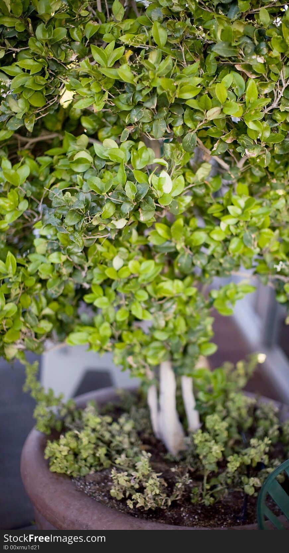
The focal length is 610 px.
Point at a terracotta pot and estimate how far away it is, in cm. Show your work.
Position in the image: (72, 500)
Edges: (21, 459), (255, 528)
Apparent size = √((255 − 21)² + (528 − 459)²) = 244 px
Physical size ≈ 47.7 cm
Distance from the camera = focal length × physical size / apparent size = 610 × 47.7 / 244 = 119.2 cm
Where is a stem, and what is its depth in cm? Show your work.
Position in the image: (169, 411)
Edges: (164, 361), (174, 454)
Apparent size = √((174 − 164)² + (454 − 361)²) = 94 px
Physical size ≈ 22.0 cm
Distance from the camera = focal length × physical size / apparent size = 610 × 22.0 / 94 = 142.8 cm
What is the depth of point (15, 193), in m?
1.10
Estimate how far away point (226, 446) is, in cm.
139.0
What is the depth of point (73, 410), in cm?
150.9
